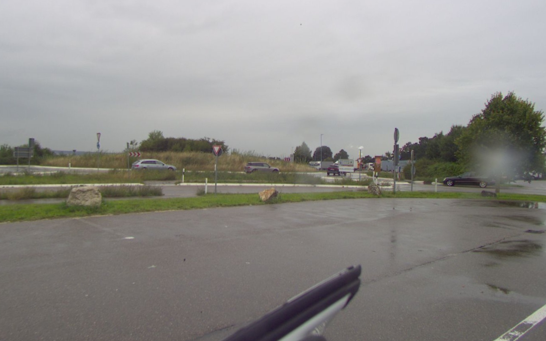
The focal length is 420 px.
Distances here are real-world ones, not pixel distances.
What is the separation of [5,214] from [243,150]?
64.5 metres

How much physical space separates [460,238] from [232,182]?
27.1 m

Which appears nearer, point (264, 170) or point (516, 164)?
point (516, 164)

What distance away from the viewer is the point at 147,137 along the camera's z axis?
7048 centimetres

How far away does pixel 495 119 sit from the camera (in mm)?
24279

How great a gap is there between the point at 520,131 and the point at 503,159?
1.70m

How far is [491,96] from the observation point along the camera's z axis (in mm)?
25288

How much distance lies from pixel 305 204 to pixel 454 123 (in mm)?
47454

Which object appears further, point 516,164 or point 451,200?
point 516,164

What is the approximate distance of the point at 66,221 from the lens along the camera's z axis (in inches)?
331

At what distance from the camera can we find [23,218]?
28.1ft

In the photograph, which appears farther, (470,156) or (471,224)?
(470,156)

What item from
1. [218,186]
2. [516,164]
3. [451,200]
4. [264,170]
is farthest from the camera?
[264,170]

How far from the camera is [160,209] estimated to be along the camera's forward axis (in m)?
10.9

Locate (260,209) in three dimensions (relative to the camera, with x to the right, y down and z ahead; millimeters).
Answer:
(-375, 1044, 11646)

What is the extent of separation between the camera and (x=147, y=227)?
8.18m

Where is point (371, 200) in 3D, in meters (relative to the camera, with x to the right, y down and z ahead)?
(3.38, 1.01, 15.21)

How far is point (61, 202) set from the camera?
10.1m

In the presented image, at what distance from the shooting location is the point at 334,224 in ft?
31.7

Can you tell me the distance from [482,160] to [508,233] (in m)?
17.6

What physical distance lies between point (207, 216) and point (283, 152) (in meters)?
53.0

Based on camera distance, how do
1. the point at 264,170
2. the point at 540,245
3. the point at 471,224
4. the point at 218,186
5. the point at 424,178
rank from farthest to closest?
the point at 424,178 > the point at 264,170 > the point at 218,186 > the point at 471,224 > the point at 540,245

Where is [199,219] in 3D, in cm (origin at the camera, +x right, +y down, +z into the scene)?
(-169, 108, 944)
